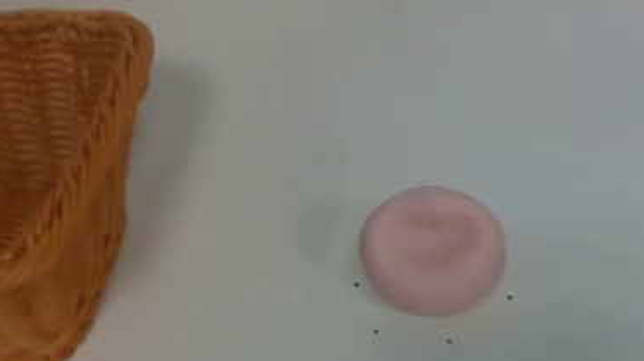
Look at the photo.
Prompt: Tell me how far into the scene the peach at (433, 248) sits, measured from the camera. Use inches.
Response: 19.2 inches

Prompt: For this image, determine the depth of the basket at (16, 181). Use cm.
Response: 55.2 centimetres

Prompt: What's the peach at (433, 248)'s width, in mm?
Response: 68 millimetres

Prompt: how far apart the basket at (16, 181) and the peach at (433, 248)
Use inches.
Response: 9.1 inches

